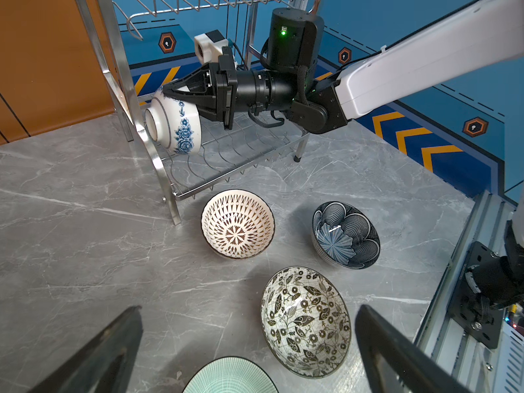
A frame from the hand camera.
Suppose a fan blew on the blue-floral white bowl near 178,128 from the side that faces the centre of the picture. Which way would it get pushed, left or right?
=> left
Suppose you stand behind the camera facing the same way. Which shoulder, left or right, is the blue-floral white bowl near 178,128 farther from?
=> right
